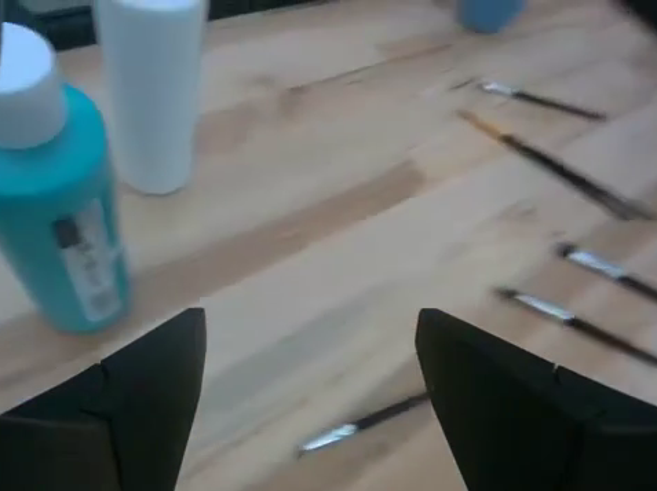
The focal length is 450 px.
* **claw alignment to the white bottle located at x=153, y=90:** left: 7.2 centimeters and up: 5.6 centimeters
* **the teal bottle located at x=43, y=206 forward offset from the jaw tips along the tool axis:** 3.7 centimeters
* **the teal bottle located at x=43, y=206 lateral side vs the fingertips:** left
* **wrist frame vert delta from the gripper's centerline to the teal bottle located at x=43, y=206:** up: 2.2 centimeters
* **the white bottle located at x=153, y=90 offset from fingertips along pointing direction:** 13.4 centimeters
